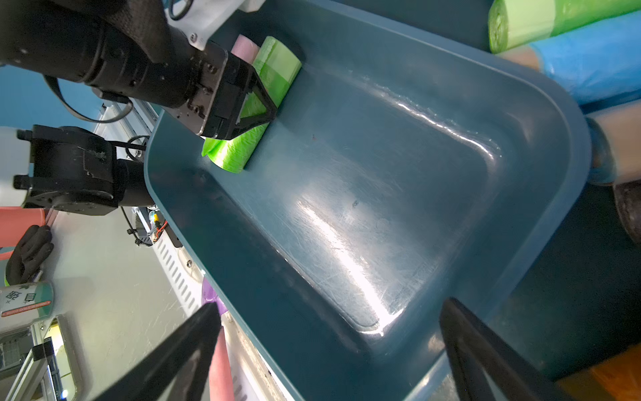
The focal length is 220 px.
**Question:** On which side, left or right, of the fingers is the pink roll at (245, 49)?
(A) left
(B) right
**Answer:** A

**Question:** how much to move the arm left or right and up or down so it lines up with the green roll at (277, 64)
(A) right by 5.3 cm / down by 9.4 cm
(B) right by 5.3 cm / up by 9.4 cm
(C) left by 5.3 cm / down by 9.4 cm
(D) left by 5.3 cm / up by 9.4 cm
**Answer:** D

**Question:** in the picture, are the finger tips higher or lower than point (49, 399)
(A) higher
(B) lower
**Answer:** A

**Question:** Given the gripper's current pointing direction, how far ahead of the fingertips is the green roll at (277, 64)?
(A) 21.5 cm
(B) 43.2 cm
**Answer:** A

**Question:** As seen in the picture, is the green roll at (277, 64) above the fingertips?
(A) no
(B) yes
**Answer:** B

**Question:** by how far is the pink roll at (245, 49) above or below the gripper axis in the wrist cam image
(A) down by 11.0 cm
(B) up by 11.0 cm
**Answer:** B

